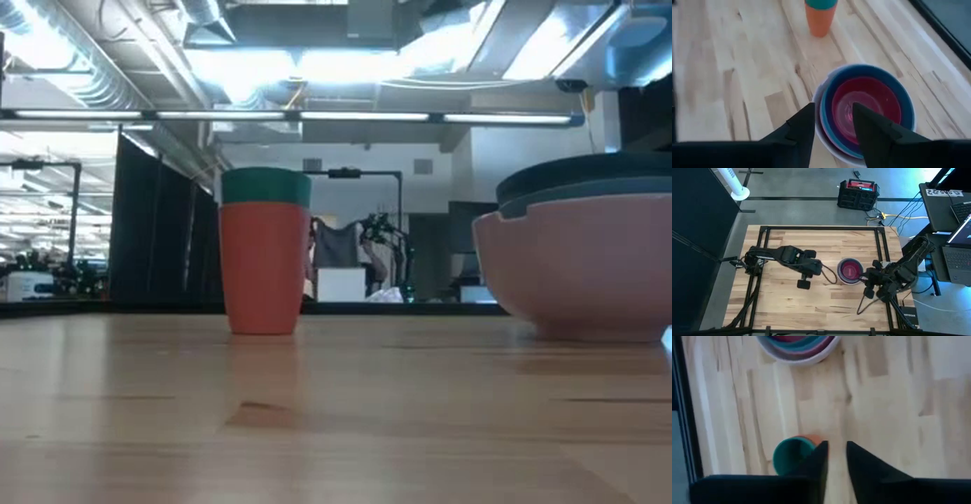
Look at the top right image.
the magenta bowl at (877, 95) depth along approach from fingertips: 17.5 cm.
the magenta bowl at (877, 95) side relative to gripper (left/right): Right.
